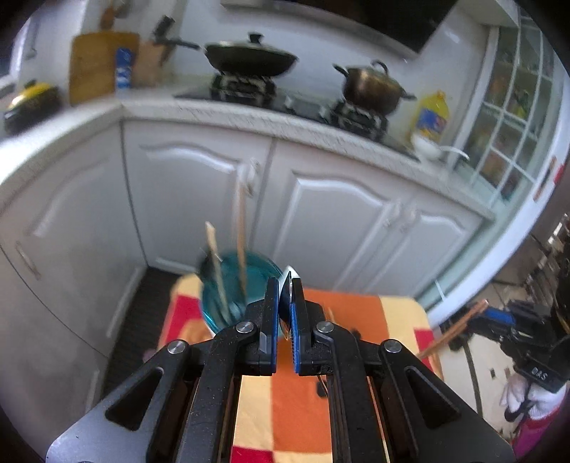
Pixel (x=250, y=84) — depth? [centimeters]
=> Somewhere near 65.3 centimeters.
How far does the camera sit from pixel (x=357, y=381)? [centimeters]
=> Its depth is about 5.3 centimeters.
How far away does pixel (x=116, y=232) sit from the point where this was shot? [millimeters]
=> Maybe 577 millimeters.
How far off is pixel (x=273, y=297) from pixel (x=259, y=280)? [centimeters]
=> ~21.5 centimeters
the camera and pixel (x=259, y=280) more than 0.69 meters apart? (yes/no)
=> No
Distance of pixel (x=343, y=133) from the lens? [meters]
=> I'd say 0.509 meters.
